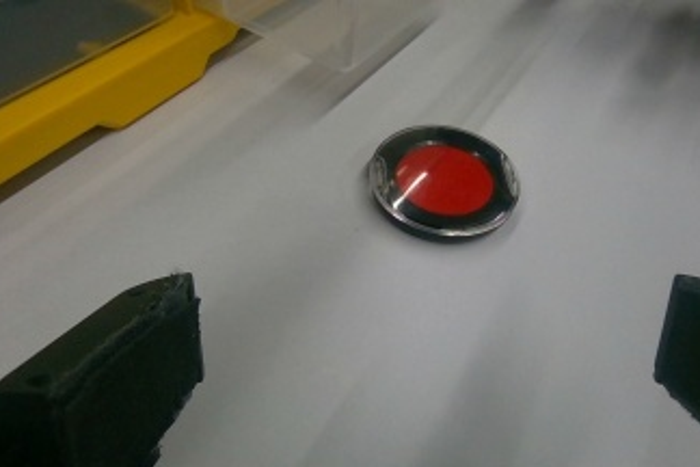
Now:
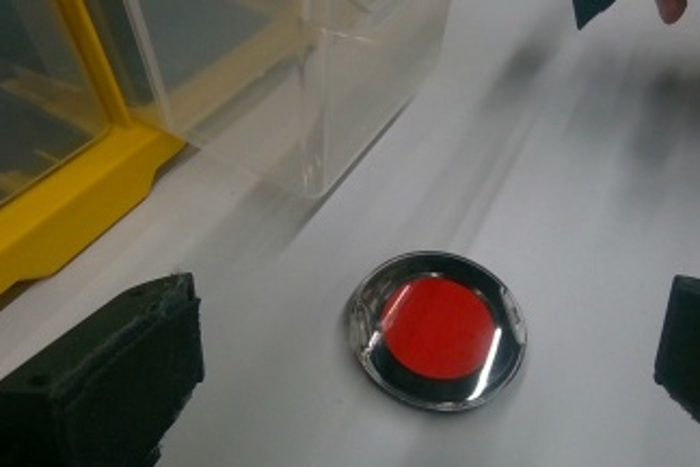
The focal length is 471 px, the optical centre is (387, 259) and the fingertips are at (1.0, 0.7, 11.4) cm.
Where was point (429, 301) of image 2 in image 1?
[440, 163]
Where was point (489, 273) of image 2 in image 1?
[493, 145]
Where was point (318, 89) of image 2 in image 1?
out of view
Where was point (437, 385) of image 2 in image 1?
[442, 218]
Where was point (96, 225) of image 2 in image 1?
[158, 92]
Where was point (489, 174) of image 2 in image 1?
[502, 77]
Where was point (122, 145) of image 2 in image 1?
[182, 27]
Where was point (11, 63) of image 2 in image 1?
out of view
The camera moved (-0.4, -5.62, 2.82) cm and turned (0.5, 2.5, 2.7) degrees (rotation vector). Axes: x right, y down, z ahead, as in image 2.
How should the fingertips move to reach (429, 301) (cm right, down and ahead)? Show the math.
In image 1: (440, 163)
Lens distortion: small
With the camera's turn undone = (440, 163) rotated by (-0.5, -2.5, -2.7) degrees = (415, 166)
Shift in y = 166 - 301 = -135 px
Pixels from centre = 166 - 259 = -93 px
Depth = (focal length · move down - pixels from centre · move ahead) / shift = (471 · (-5.62) - (-93) · 2.82) / (-135) = (-2647.02 - (-262.26)) / (-135) = -2384.76 / (-135) = 17.7 cm
Right of the camera = (x - centre x) · depth / focal length = (429 - 387) · 17.7 / 471 = 1.6 cm
Down from the camera = (y - centre y) · depth / focal length = (301 - 259) · 17.7 / 471 = 1.6 cm
From the fingertips = (right, down, depth) - fingertips = (1.6, 1.6, 17.7) - (1.0, 0.7, 11.4) = (0.6, 0.9, 6.3) cm
If I closed now, would that point be between the fingertips? no
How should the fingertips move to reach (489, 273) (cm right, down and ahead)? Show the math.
In image 1: (493, 145)
Lens distortion: small
With the camera's turn undone = (493, 145) rotated by (-0.5, -2.5, -2.7) degrees = (466, 146)
Shift in y = 146 - 273 = -127 px
Pixels from centre = 146 - 259 = -113 px
Depth = (focal length · move down - pixels from centre · move ahead) / shift = (471 · (-5.62) - (-113) · 2.82) / (-127) = (-2647.02 - (-318.66)) / (-127) = -2328.36 / (-127) = 18.3 cm
Right of the camera = (x - centre x) · depth / focal length = (489 - 387) · 18.3 / 471 = 4.0 cm
Down from the camera = (y - centre y) · depth / focal length = (273 - 259) · 18.3 / 471 = 0.5 cm
From the fingertips = (right, down, depth) - fingertips = (4.0, 0.5, 18.3) - (1.0, 0.7, 11.4) = (3.0, -0.2, 6.9) cm
If I closed now, would that point be between the fingertips? no
